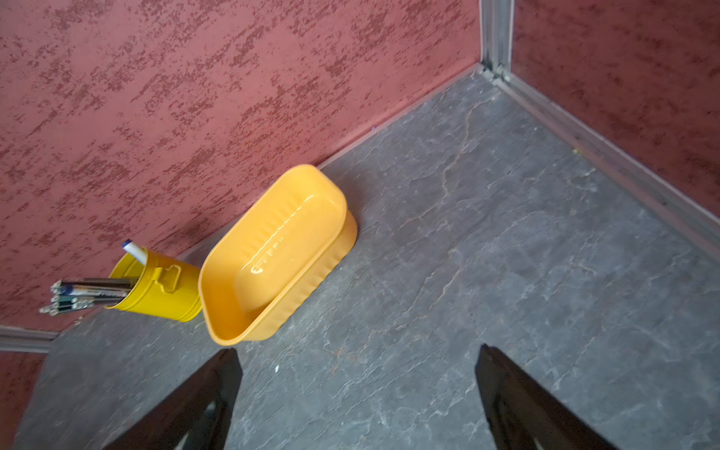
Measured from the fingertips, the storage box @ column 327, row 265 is 252 millimetres away.
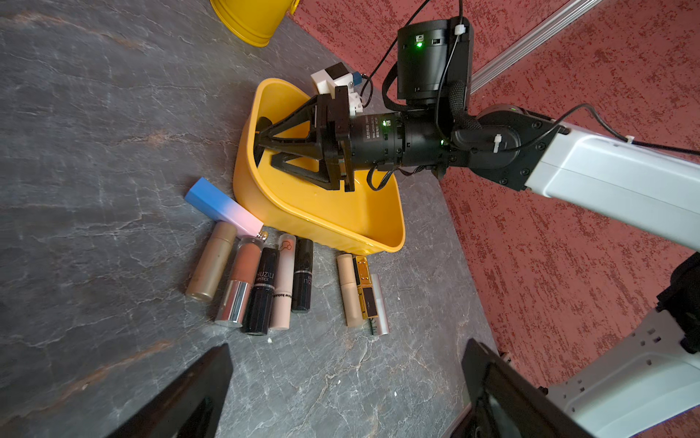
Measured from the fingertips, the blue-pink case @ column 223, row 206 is 190 millimetres away.
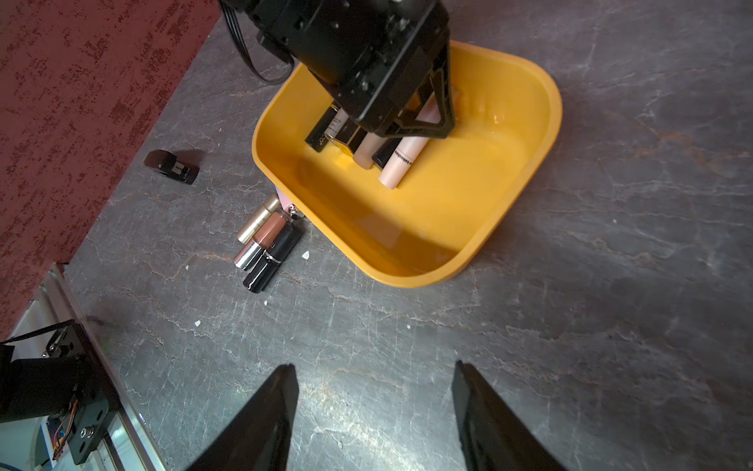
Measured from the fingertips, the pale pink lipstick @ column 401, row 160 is 179 millimetres away.
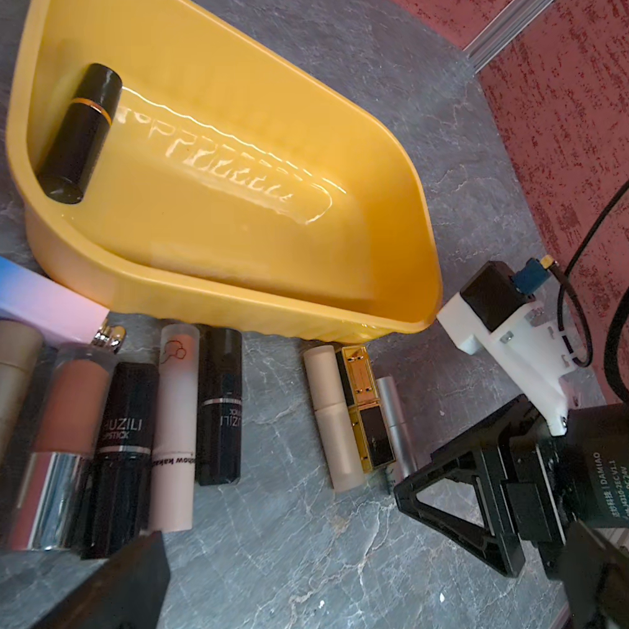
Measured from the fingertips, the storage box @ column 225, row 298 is 125 millimetres away.
